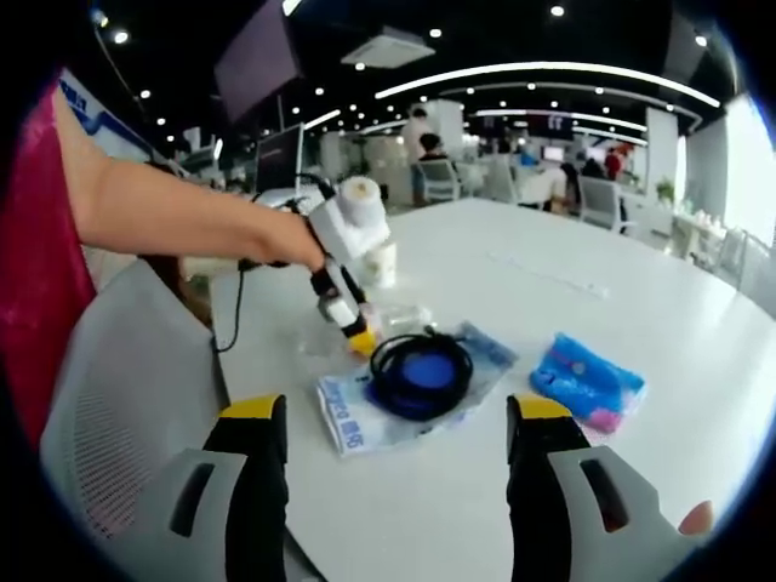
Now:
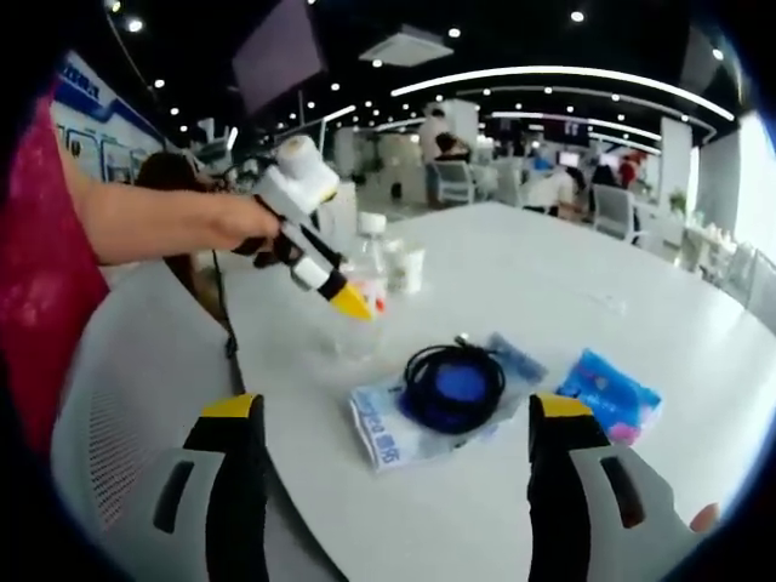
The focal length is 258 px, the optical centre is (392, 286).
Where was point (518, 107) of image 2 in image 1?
[502, 104]
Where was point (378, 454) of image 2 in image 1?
[343, 439]
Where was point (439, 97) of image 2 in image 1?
[423, 98]
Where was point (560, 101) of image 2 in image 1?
[544, 96]
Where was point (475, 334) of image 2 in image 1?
[445, 323]
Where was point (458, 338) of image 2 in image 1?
[428, 328]
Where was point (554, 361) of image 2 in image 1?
[527, 348]
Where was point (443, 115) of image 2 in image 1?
[425, 116]
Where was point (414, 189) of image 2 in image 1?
[400, 190]
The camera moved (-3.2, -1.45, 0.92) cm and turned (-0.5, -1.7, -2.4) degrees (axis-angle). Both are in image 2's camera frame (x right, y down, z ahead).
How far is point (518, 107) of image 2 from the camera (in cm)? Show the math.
Match in image 1: (502, 104)
Lens distortion: too large to triangulate
Depth by eye ≈ 349.2 cm
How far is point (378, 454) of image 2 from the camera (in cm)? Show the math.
Match in image 1: (343, 439)
Lens distortion: too large to triangulate
Depth by eye ≈ 19.5 cm
